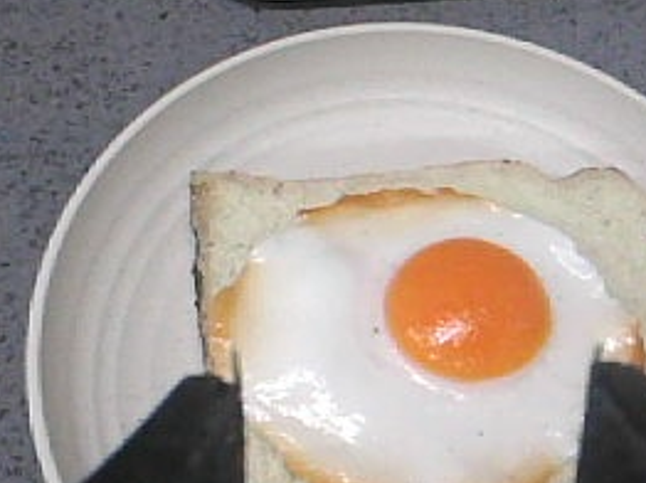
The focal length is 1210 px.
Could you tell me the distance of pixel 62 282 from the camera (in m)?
0.301

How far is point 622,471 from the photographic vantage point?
0.330 ft

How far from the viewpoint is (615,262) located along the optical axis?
1.045 feet

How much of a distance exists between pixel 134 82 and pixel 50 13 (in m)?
0.036

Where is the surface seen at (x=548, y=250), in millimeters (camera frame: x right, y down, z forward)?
(59, 2, 314)

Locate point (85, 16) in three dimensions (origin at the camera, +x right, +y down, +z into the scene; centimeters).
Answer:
(-7.3, -6.9, 37.4)

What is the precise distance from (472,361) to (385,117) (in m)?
0.090

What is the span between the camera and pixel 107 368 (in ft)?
1.002

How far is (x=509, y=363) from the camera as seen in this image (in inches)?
11.63

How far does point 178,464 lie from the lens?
0.317 feet

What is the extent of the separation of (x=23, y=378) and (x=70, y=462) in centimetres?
3.9

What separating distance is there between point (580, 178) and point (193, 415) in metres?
0.245

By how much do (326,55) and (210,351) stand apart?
3.88 inches

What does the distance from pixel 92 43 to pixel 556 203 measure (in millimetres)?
148

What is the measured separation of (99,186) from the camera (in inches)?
12.33

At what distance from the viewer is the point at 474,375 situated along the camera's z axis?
0.293 metres

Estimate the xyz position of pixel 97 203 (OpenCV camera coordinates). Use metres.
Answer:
(-0.057, -0.010, 0.313)

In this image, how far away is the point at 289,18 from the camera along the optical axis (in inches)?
15.06
